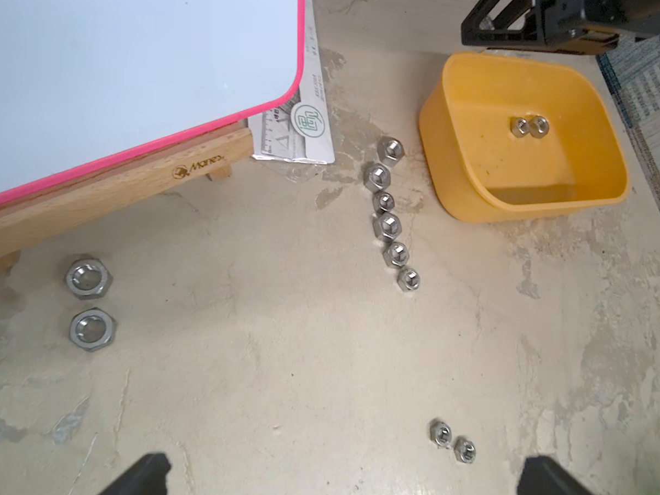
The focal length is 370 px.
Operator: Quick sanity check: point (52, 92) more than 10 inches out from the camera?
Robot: no
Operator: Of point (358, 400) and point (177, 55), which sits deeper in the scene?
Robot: point (358, 400)
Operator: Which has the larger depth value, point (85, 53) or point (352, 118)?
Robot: point (352, 118)
